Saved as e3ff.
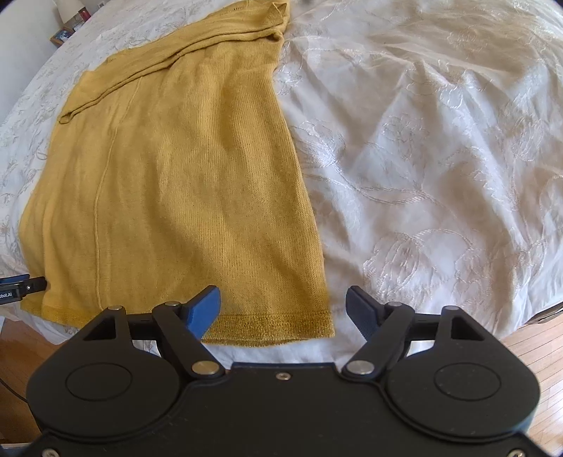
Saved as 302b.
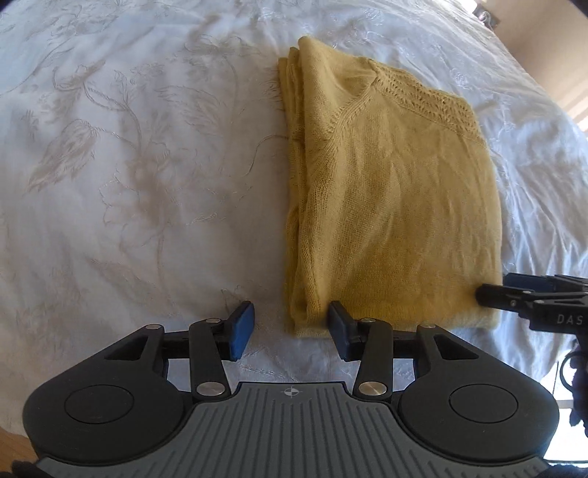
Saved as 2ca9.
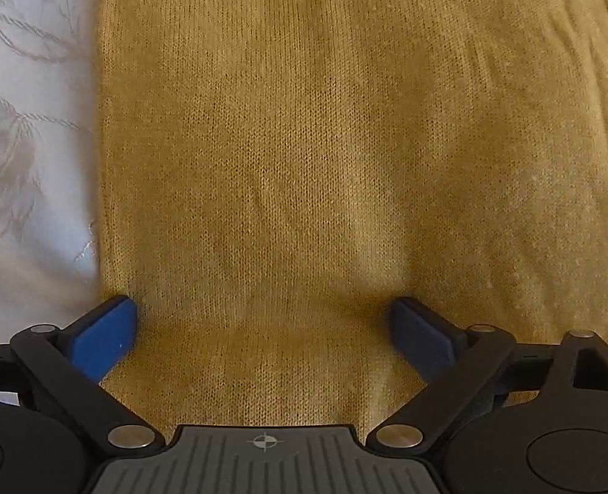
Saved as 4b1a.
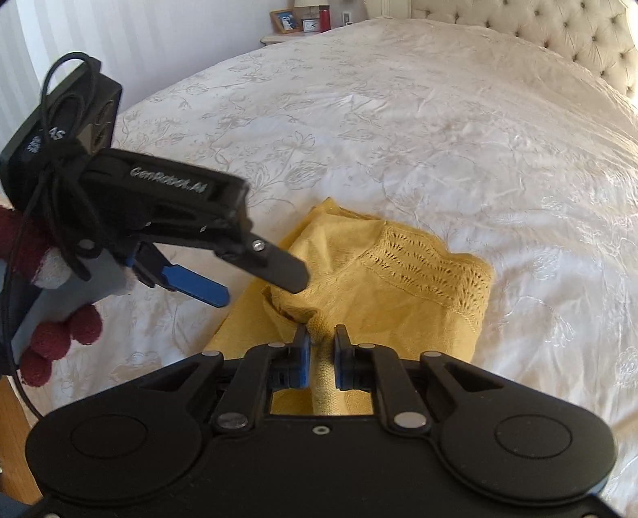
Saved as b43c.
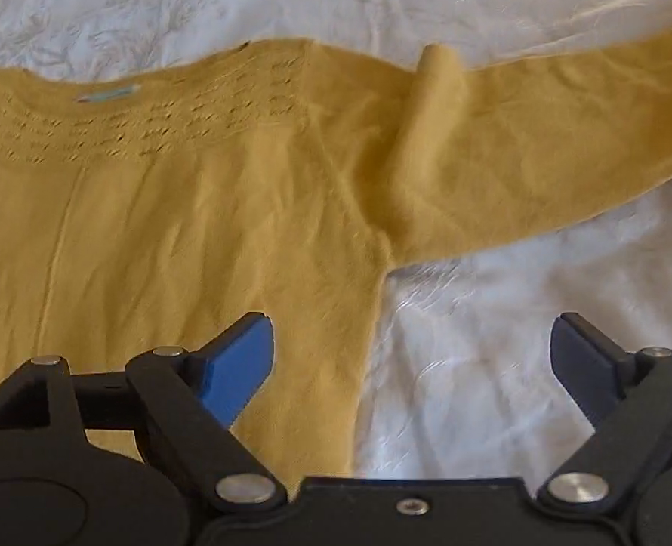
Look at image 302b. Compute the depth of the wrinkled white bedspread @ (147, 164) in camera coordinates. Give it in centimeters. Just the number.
15.1
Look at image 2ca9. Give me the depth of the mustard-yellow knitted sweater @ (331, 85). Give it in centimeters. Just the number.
14.1
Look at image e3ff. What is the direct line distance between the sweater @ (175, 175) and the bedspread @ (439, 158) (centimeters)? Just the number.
19.9
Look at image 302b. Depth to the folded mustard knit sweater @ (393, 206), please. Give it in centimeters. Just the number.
16.8
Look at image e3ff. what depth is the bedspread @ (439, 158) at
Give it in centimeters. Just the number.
15.8
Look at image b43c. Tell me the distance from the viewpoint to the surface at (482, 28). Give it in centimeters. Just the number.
38.2
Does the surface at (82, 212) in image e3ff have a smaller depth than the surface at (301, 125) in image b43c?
Yes
